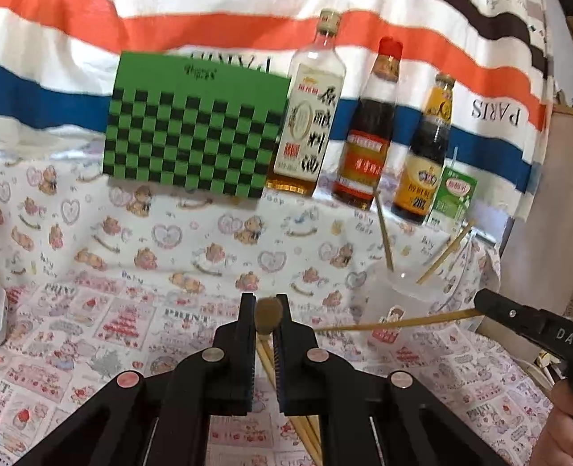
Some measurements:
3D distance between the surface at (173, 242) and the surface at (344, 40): 0.350 m
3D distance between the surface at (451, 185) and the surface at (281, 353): 0.449 m
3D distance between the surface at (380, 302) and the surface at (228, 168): 0.239 m
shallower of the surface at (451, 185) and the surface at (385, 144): The surface at (385, 144)
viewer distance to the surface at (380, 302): 0.323 m
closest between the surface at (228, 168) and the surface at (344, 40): The surface at (228, 168)
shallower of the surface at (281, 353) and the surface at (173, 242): The surface at (281, 353)
